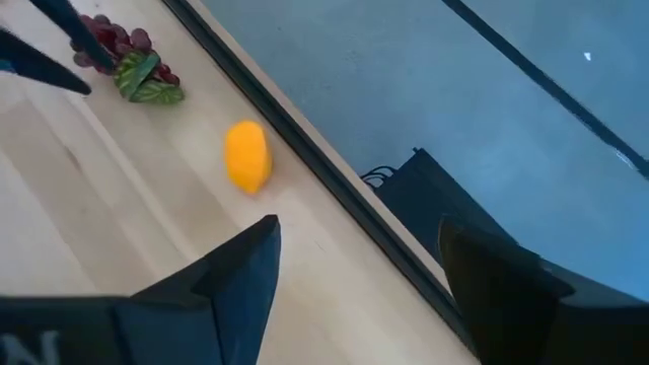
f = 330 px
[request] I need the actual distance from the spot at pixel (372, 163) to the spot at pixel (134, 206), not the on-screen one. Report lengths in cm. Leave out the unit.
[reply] 96.9
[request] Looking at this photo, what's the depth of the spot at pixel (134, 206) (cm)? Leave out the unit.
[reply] 34.3
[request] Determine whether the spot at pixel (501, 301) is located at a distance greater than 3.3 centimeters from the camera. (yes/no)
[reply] Yes.
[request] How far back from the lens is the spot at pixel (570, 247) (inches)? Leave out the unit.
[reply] 47.6
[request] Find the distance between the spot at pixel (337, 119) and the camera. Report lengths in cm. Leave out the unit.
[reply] 126.7
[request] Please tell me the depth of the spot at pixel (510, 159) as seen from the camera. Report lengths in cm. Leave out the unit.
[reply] 129.5
